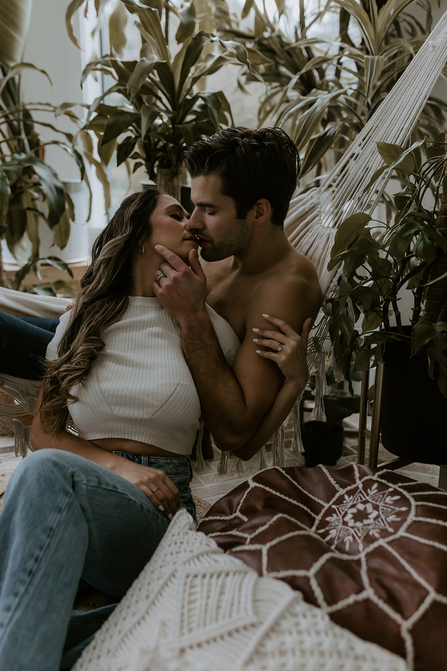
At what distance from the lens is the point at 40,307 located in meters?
1.61

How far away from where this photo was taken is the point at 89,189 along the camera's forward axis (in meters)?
2.44

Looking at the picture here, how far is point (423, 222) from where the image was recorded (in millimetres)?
1261

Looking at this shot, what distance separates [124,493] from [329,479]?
38 centimetres

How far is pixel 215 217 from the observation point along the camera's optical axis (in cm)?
135

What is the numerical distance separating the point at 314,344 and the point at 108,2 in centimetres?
165

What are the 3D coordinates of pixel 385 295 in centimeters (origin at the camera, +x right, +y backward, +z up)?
(39, -134, 9)

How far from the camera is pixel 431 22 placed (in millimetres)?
2334

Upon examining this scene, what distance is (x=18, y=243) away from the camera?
7.86ft

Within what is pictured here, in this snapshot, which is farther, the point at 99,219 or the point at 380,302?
the point at 99,219

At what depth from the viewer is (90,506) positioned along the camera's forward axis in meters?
0.90

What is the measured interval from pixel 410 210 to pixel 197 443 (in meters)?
0.75

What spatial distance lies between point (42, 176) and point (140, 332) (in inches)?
51.2

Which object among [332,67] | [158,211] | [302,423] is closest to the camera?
[158,211]

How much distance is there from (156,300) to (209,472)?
1.04 m

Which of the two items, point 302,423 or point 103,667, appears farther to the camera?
point 302,423

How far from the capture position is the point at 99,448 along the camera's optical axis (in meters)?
1.17

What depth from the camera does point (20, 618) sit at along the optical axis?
30.2 inches

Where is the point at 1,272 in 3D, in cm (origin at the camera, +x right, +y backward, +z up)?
(-92, -233, 26)

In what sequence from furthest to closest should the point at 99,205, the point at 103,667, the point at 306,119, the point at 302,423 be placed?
the point at 99,205 > the point at 302,423 > the point at 306,119 > the point at 103,667

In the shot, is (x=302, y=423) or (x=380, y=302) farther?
(x=302, y=423)

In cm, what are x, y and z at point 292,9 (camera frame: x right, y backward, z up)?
(35, -282, 163)

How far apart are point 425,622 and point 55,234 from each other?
2185 millimetres
